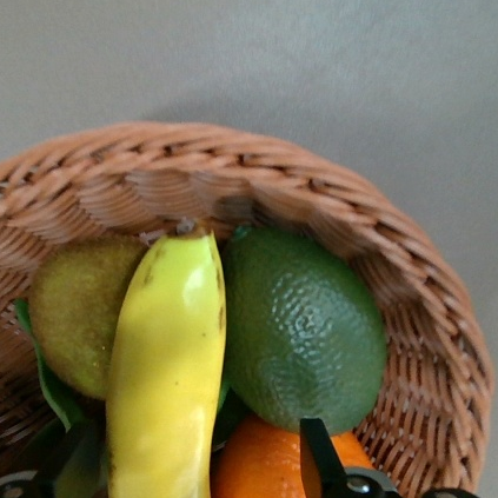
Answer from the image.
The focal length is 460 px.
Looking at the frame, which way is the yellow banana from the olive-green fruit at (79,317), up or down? Down.
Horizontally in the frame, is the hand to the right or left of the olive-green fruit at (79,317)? Right.
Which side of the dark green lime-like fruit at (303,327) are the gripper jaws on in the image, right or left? Left.
